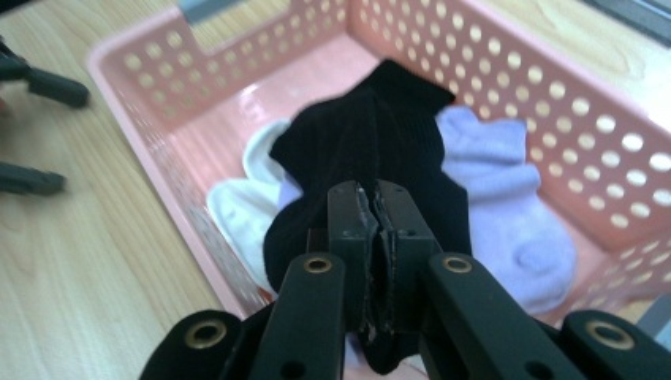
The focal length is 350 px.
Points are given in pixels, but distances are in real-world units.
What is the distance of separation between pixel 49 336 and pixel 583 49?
45.4 cm

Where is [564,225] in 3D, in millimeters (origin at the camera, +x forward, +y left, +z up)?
(224, -150, -24)

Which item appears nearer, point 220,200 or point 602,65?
point 220,200

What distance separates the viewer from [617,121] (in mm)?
174

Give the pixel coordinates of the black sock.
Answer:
(372, 143)

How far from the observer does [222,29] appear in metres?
0.33

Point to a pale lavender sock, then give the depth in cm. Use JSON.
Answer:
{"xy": [507, 206], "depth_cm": 22.1}

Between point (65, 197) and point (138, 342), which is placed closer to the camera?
point (138, 342)

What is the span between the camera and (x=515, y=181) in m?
0.21

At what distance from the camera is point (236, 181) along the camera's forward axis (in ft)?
0.73

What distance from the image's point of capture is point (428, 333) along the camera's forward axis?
0.246ft

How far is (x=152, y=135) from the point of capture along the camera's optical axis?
0.743 ft

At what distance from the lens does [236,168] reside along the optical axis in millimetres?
258

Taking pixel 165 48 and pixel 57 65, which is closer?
pixel 165 48

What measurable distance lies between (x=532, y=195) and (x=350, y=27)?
206mm

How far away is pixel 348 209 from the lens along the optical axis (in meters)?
0.09

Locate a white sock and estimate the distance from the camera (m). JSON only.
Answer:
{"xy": [244, 197], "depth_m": 0.225}

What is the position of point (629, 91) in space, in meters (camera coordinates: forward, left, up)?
(0.273, -0.235, 0.079)

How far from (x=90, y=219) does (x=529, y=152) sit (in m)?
0.31

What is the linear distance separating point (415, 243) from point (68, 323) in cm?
24.5
